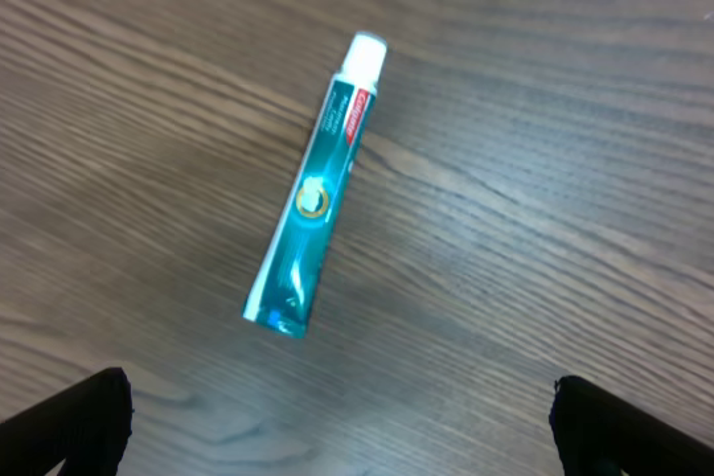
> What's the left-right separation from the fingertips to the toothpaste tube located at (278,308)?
left: 3.2 centimeters
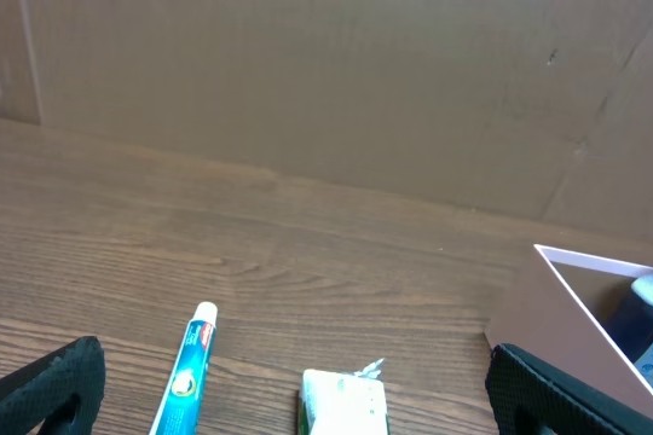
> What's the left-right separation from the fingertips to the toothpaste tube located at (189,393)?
left: 6.9 centimeters
